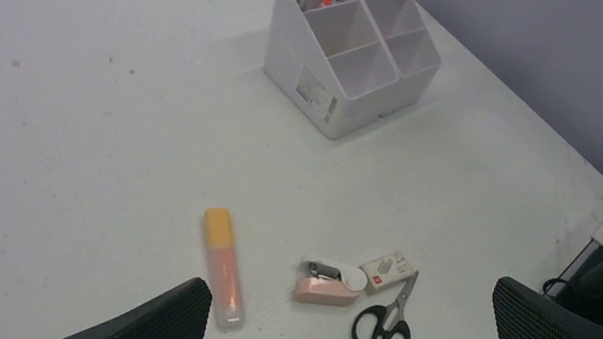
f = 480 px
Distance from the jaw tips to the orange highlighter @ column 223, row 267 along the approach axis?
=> 18.2 centimetres
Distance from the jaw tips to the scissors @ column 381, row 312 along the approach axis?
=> 17.5 centimetres
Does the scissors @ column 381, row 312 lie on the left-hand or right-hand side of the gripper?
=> Right
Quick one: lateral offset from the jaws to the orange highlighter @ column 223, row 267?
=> 12.4 centimetres left
